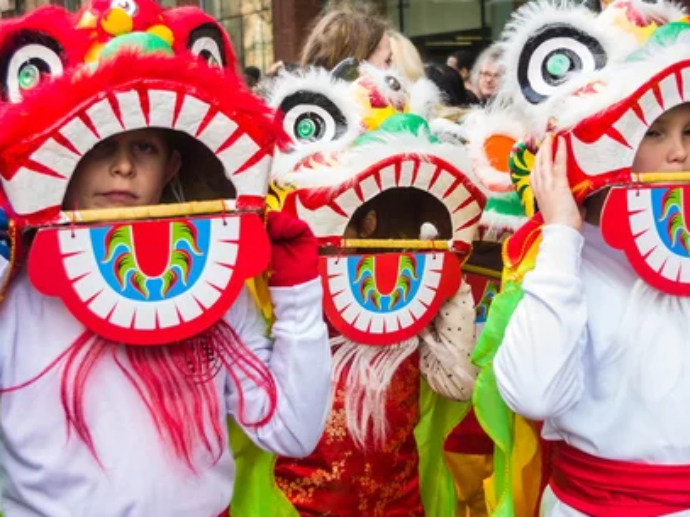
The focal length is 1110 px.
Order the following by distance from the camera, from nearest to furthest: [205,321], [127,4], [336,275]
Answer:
[205,321], [127,4], [336,275]

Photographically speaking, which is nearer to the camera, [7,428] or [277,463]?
[7,428]

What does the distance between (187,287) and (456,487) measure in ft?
5.24

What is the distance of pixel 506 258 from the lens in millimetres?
2511

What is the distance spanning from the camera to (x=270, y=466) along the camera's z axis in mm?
2486

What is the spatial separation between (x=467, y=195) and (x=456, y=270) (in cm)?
20

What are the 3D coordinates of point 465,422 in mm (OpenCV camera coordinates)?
(355, 484, 3283)

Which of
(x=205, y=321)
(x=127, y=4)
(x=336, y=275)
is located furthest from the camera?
(x=336, y=275)

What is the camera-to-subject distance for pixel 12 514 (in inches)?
82.1

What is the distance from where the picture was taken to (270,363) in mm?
2181

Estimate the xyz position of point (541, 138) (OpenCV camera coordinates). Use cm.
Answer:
(44, -27, 245)

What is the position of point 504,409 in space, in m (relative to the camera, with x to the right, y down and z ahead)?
(0.36, 0.34, 2.54)

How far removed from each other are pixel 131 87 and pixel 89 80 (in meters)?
0.08

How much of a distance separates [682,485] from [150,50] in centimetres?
136

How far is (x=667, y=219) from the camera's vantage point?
2.24 m

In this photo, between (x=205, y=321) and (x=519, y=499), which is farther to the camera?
(x=519, y=499)

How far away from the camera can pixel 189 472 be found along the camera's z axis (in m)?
2.08

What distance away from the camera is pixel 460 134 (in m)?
3.31

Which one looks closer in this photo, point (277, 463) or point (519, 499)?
point (519, 499)

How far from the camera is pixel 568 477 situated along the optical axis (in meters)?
2.38

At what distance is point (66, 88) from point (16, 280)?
0.38 meters

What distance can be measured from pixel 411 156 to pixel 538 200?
66 cm

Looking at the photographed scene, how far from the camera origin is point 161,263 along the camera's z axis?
1.95 metres
